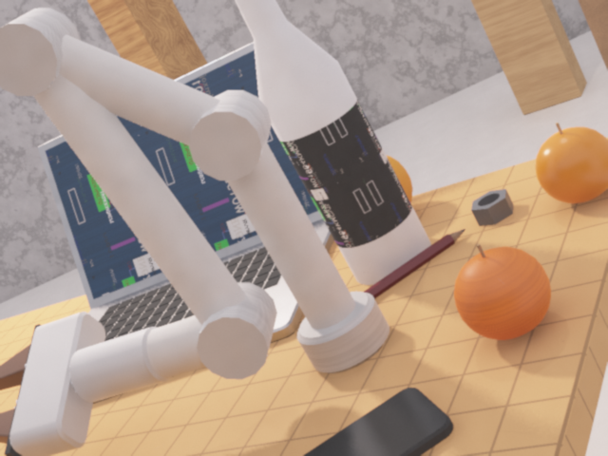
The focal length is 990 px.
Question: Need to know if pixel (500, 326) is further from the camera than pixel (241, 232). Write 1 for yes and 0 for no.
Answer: 0

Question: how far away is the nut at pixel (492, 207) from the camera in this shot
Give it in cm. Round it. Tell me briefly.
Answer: About 86 cm.

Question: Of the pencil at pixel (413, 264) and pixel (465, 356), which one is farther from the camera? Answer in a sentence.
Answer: The pencil at pixel (413, 264) is deeper.

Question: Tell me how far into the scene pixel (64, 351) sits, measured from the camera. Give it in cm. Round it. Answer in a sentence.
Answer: It's roughly 80 cm from the lens.

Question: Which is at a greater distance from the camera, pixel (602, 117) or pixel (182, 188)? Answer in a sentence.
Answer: Pixel (602, 117) is farther.

